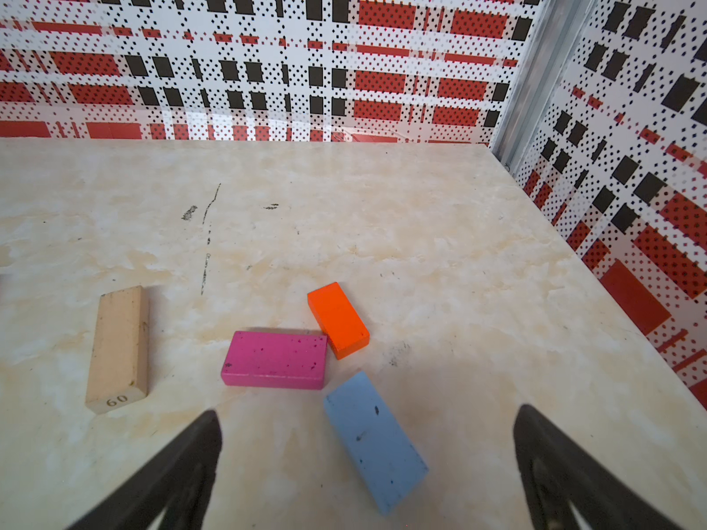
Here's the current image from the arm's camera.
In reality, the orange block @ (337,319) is 2.7 centimetres wide.
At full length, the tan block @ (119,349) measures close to 7.4 centimetres.
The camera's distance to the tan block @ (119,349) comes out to 17.9 centimetres.
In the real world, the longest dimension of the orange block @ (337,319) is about 5.2 centimetres.
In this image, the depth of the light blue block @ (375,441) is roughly 15.8 centimetres.
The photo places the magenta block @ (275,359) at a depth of 18.4 centimetres.
